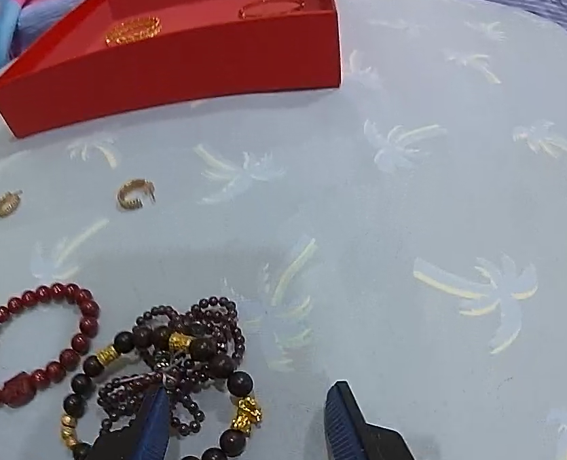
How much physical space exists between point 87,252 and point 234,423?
109mm

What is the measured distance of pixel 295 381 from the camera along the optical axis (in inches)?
5.12

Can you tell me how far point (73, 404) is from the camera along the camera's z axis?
12.6cm

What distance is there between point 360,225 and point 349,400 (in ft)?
0.27

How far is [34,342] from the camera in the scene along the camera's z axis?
0.15 meters

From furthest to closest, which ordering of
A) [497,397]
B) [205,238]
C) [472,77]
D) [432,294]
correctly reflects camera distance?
[472,77] → [205,238] → [432,294] → [497,397]

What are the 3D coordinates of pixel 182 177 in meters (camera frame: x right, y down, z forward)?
(-0.049, -0.027, 0.204)

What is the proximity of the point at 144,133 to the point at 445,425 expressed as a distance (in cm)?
21.6

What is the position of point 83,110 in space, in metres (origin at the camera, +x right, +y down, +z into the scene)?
(-0.132, -0.085, 0.254)

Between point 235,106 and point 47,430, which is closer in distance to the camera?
point 47,430

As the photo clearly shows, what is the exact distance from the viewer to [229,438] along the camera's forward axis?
11.5cm

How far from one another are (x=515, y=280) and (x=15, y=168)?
0.960ft

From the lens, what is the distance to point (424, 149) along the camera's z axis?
200 mm

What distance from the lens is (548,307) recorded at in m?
0.14

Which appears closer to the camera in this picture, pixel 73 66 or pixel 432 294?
pixel 432 294

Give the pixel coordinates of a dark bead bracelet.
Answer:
(178, 372)

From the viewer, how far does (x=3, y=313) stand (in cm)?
15.7

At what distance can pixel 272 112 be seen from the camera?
0.764ft
